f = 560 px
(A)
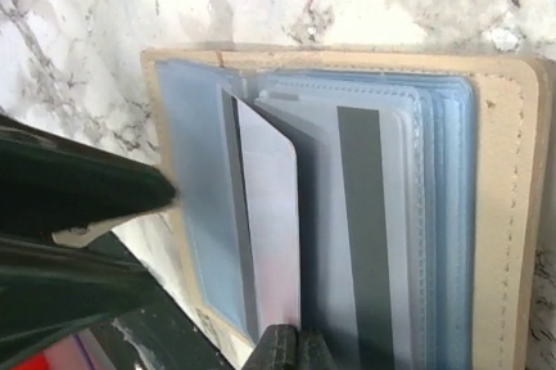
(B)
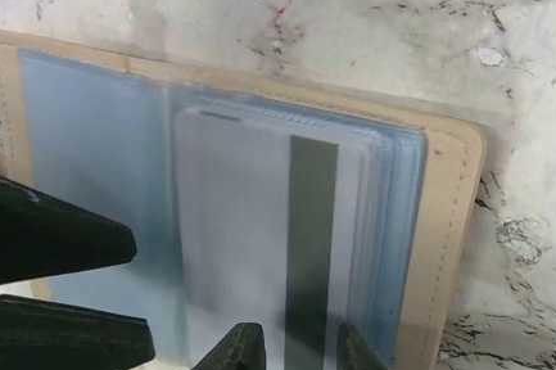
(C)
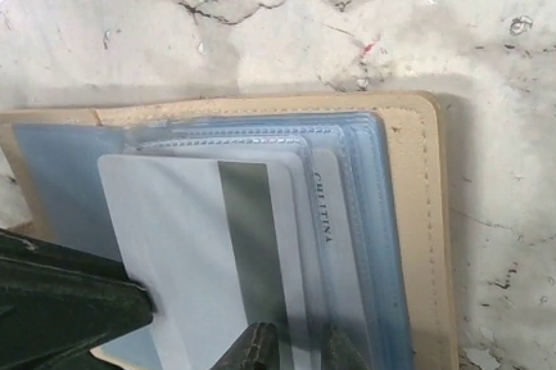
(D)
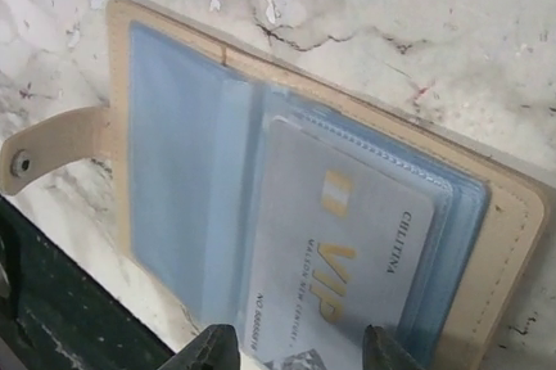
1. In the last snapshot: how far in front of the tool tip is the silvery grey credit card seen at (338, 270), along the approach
Roughly 1.7 centimeters
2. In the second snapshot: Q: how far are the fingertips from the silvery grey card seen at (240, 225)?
Roughly 3.5 centimeters
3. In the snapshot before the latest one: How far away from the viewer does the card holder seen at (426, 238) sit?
Roughly 12.7 centimeters
